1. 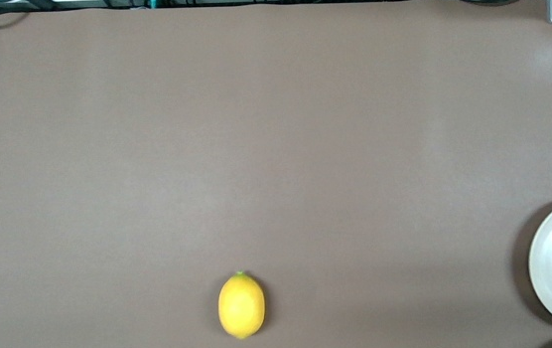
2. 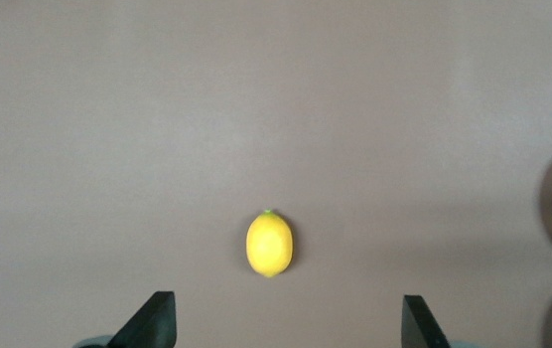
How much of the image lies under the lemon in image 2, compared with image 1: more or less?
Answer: More.
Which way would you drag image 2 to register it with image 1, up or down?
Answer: Down.
